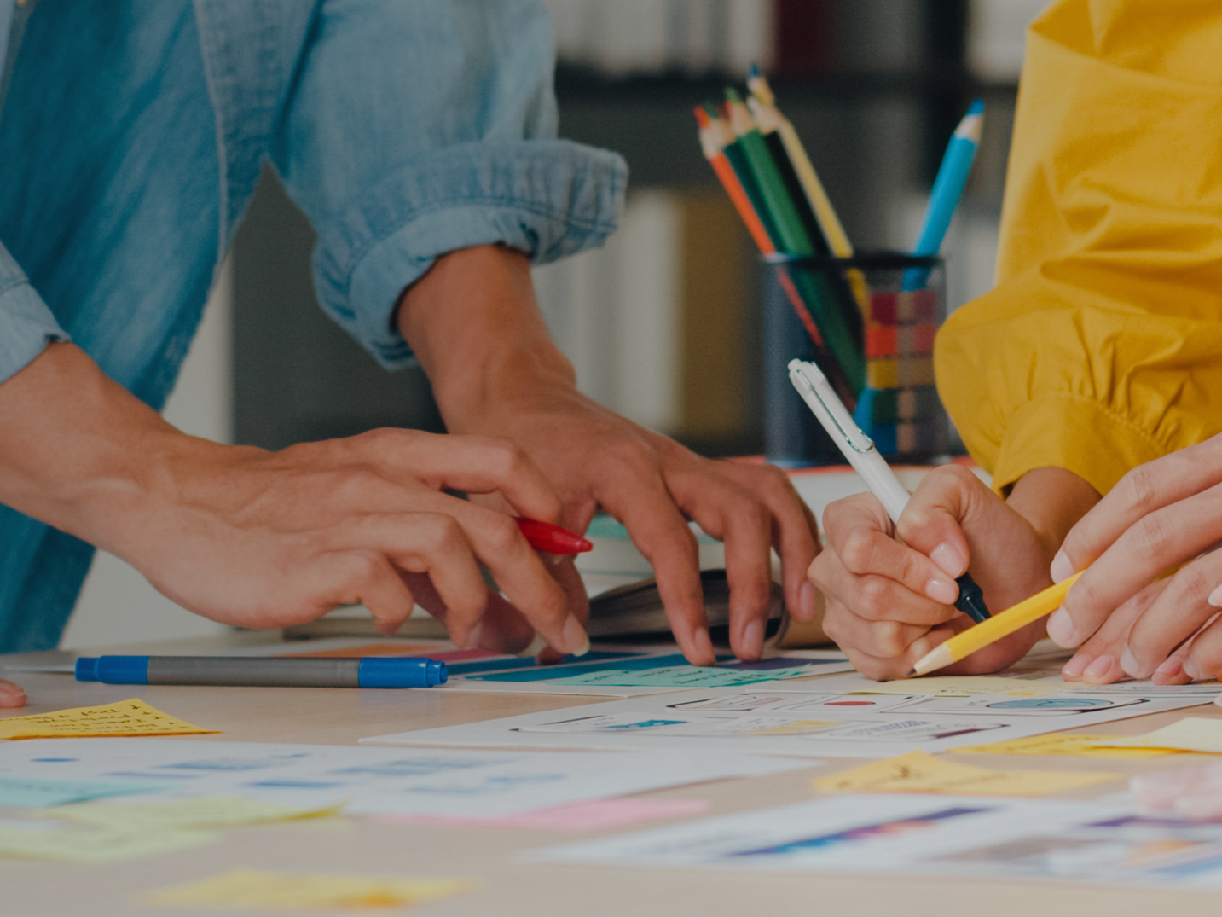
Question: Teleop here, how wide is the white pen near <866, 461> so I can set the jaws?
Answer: 1.1 centimetres

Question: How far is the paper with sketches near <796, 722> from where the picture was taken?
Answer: 81.8 centimetres

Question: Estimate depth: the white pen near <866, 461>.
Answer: 99.8 centimetres

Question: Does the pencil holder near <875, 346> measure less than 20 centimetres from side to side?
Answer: yep

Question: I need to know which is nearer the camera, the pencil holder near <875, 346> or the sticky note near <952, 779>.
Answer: the sticky note

